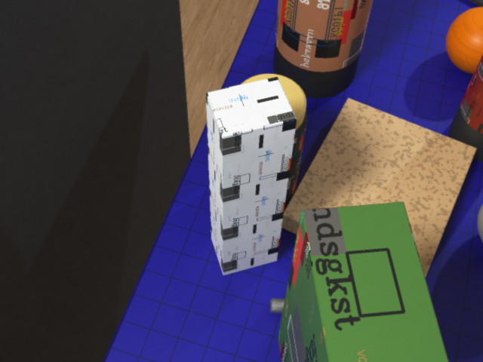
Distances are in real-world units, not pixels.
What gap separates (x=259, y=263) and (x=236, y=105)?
7.69 inches

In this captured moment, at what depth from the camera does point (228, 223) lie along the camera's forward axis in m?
0.502

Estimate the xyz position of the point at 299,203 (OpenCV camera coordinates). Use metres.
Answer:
(0.052, 0.020, 0.591)

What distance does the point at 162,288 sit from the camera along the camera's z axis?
0.568 meters

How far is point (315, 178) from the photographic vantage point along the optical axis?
60.6 cm

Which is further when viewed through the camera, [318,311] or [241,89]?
[241,89]

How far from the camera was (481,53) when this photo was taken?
664 millimetres

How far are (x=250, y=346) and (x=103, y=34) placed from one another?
436mm

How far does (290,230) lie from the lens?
599 millimetres

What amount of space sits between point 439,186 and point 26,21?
1.337 feet

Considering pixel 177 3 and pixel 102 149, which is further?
pixel 177 3

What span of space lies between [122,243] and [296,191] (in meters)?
0.557

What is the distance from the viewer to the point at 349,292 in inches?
13.74

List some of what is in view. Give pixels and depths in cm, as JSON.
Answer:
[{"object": "box", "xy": [386, 173], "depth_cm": 61.0}]

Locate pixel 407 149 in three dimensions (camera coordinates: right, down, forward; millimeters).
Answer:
(155, -29, 626)

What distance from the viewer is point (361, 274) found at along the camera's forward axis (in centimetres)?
35.5

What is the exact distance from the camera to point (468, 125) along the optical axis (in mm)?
622

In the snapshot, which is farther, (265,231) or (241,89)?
(265,231)
